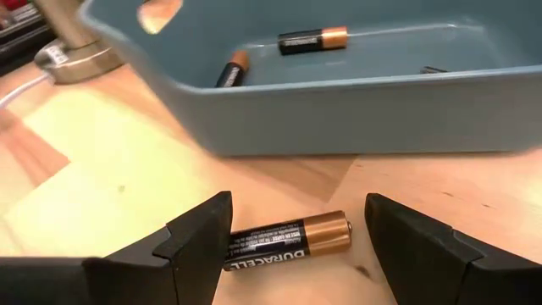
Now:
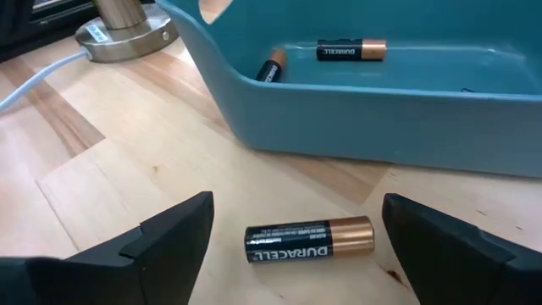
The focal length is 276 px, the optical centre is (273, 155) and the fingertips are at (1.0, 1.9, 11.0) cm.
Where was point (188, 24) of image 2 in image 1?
[115, 41]
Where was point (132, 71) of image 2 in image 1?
[98, 89]
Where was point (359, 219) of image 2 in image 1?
[334, 214]
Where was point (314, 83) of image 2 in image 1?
[276, 82]
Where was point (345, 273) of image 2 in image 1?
[318, 274]
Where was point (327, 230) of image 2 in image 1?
[301, 230]
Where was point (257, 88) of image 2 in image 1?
[210, 96]
